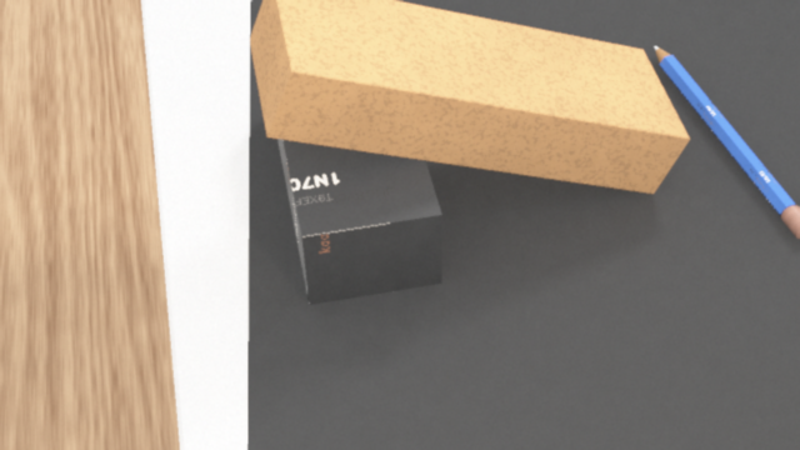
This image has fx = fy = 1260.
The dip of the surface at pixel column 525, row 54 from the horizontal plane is 22 degrees.
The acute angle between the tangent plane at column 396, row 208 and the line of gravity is 90 degrees.
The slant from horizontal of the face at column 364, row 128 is 90 degrees.
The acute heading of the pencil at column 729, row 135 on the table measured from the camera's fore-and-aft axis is 19 degrees.
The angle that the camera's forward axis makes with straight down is 43 degrees.
